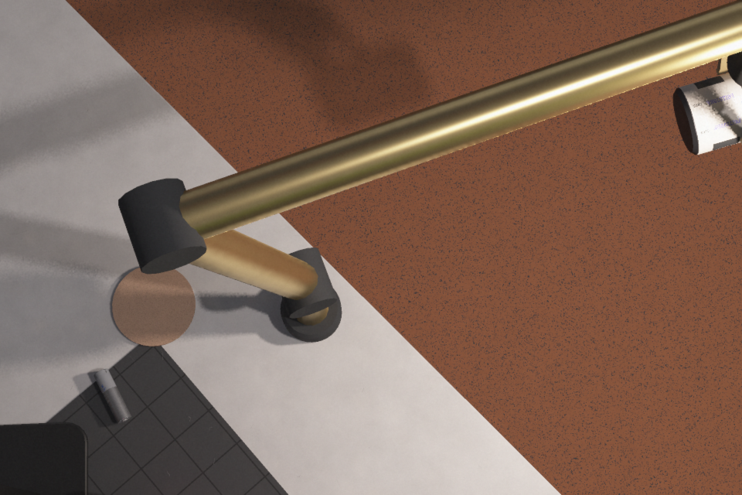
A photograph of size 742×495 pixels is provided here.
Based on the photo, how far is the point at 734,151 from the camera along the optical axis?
2.647 meters

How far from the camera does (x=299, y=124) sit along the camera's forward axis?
8.747 ft

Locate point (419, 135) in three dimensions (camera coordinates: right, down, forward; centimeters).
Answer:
(3.9, -9.1, 112.9)

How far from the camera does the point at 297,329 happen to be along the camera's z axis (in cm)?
164.7

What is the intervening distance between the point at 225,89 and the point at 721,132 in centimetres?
141.1

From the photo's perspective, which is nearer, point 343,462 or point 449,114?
point 449,114

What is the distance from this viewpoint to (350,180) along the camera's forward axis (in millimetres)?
1128

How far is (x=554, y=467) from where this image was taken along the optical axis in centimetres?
251.4

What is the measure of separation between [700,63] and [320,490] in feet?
2.373

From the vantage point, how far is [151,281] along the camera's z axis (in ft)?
5.549

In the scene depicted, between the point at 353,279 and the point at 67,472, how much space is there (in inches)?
40.77

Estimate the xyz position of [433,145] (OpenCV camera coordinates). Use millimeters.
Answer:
(51, -83, 1134)

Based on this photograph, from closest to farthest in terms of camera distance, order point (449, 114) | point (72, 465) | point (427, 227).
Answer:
point (449, 114) < point (72, 465) < point (427, 227)

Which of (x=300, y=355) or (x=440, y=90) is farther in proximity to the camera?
(x=440, y=90)

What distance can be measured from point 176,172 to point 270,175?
2.086 feet

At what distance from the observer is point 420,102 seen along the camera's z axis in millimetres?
2674

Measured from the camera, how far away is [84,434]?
5.398ft

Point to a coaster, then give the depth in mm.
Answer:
(154, 307), 1684 mm
